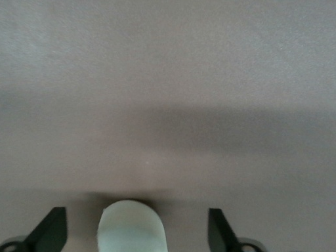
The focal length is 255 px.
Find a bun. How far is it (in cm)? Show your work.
Pixel: (132, 240)
Edges: (97, 241), (166, 241)
Size in the image = 166 − 97 = 69 px
Actual size ≈ 4.6 cm
Distance = focal length × actual size / size in the image = 255 × 4.6 / 69 = 17.0 cm
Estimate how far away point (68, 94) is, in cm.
17.0
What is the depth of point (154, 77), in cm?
17.0
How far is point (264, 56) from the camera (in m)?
0.171
